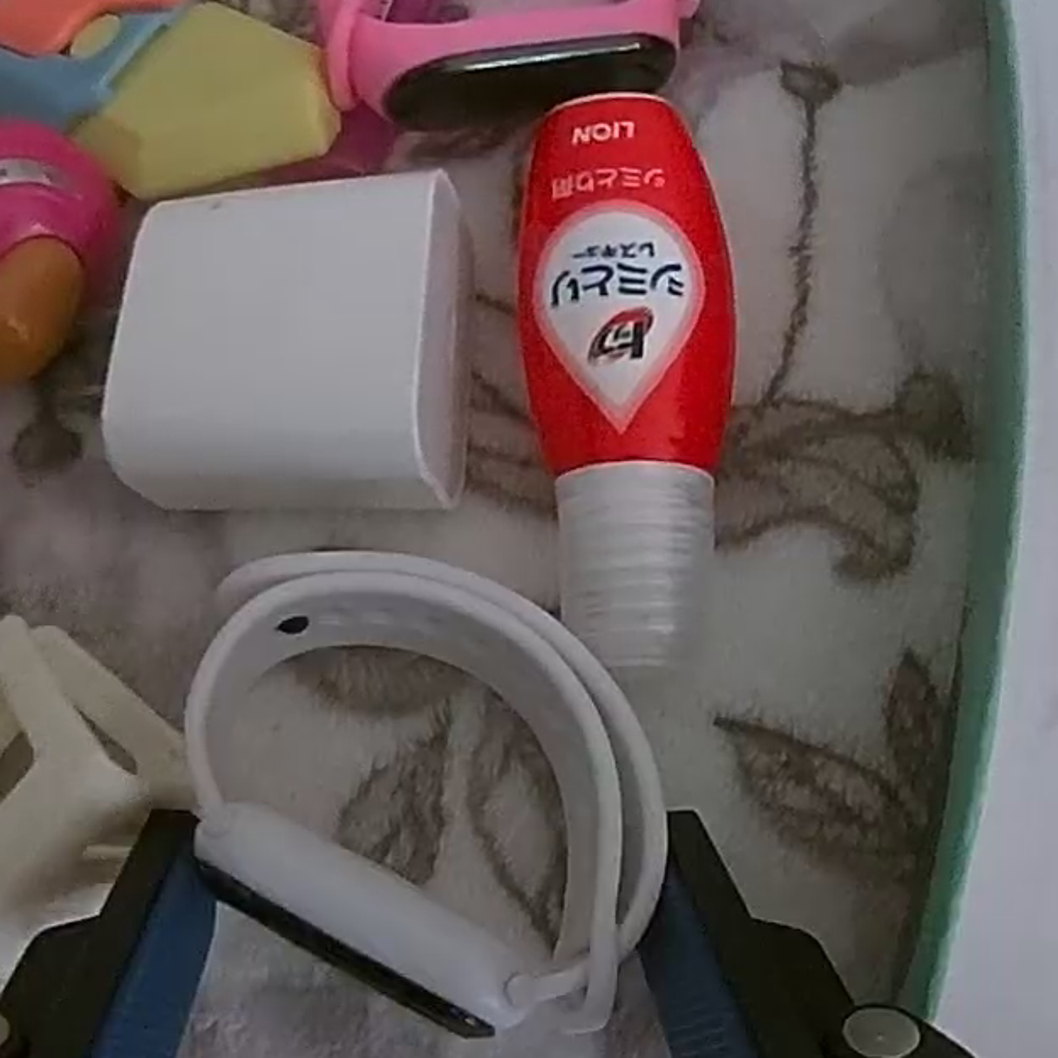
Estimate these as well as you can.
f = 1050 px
Is the red tube at 624,270's width bigger than 10 mm? Answer yes or no.
yes
Please tell me the depth of the white block at 285,355 as seen from the camera. (in millimeters) Digits only.
123
